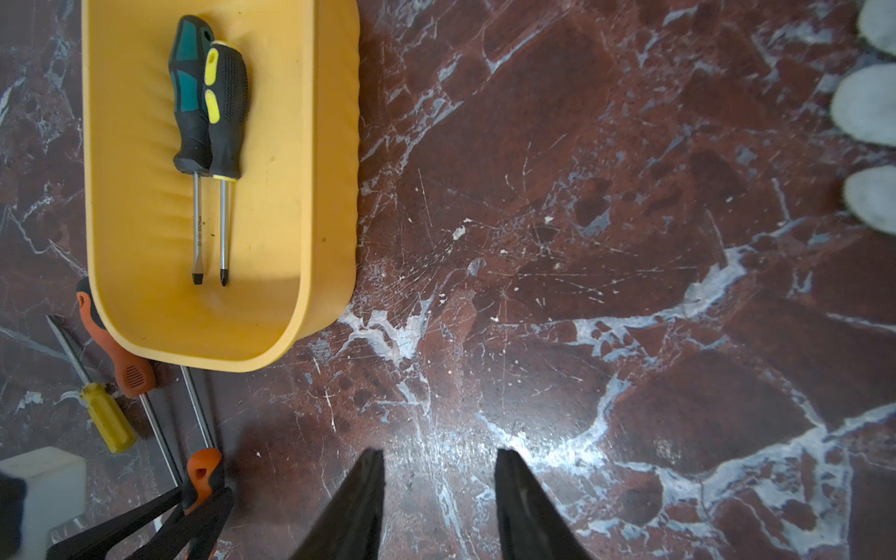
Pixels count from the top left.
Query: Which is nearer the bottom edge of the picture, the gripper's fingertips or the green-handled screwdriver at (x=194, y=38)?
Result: The gripper's fingertips
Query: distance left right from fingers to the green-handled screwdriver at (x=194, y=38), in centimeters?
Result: Left 16.9 centimeters
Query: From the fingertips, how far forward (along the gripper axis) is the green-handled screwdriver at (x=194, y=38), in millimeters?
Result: 199 millimeters
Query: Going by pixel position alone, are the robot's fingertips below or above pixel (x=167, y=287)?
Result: Below
